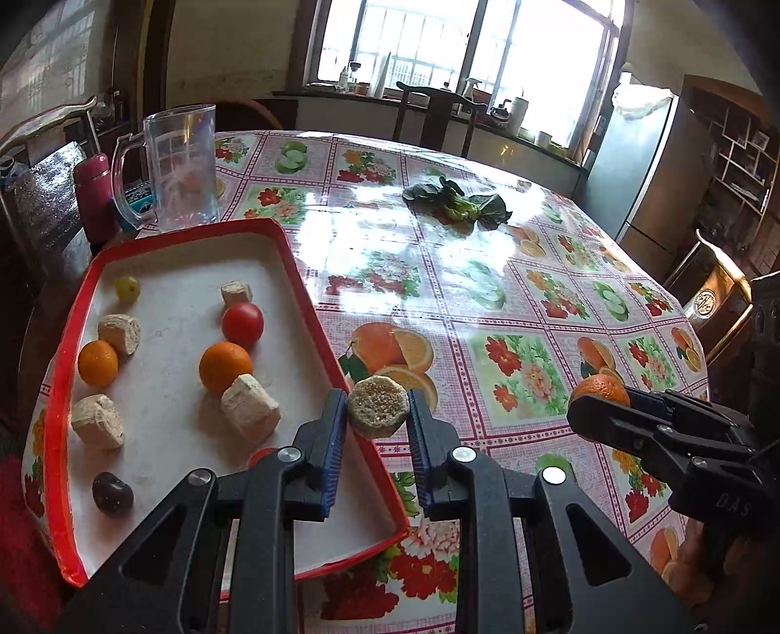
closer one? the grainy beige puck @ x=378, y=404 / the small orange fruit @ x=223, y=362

The grainy beige puck.

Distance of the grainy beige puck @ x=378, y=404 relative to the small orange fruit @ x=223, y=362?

4.3 inches.

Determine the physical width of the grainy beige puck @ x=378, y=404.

0.9 inches.

